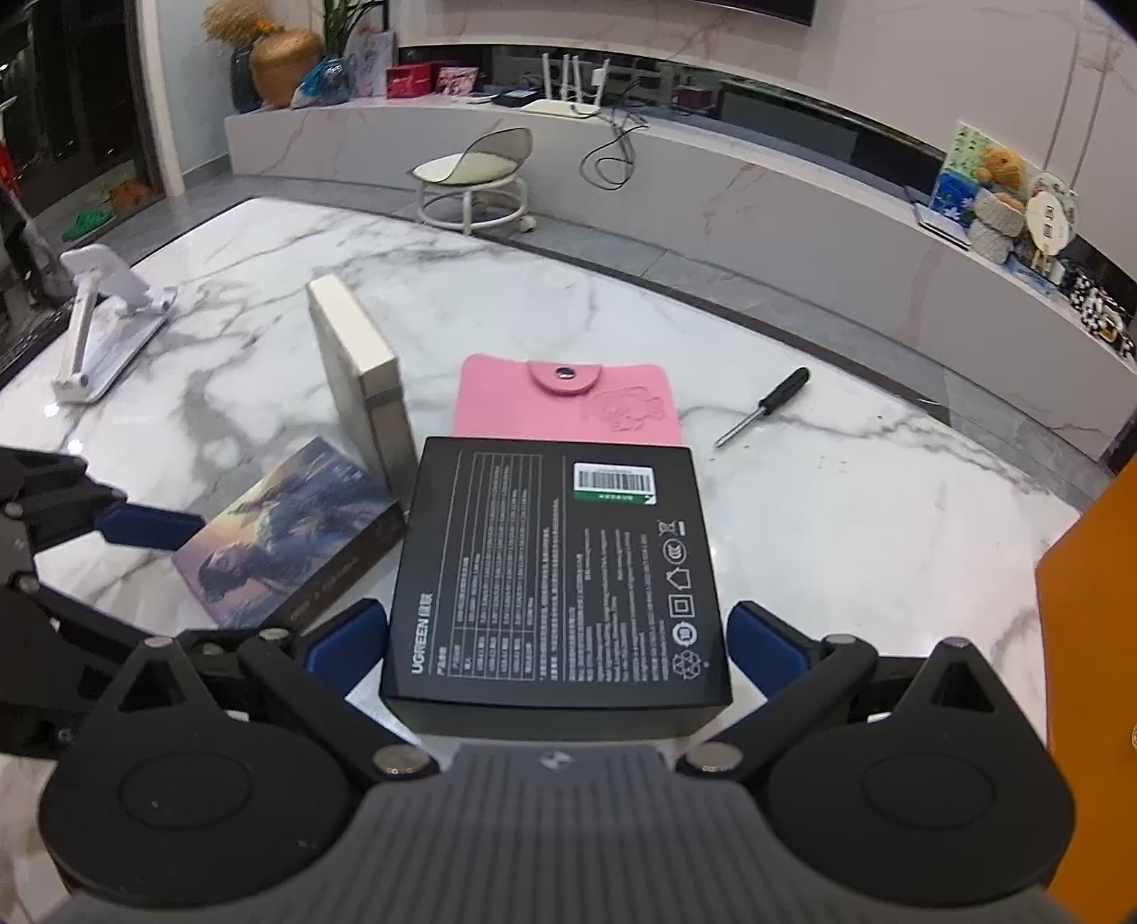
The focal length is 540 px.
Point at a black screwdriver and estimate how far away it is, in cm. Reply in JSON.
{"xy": [764, 406], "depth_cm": 27.3}
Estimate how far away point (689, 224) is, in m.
1.196
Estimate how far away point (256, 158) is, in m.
1.688
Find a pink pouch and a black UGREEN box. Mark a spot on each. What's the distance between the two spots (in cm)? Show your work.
Pink pouch: at (569, 406), depth ≈ 24.1 cm
Black UGREEN box: at (562, 569), depth ≈ 15.9 cm
Difference across the image ≈ 6.0 cm
Depth difference = 24.1 − 15.9 = 8.2 cm
Straight-line distance = √(difference across the image² + depth difference²) = √(6.0² + 8.2²) = 10.2 cm
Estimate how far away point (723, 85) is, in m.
1.097
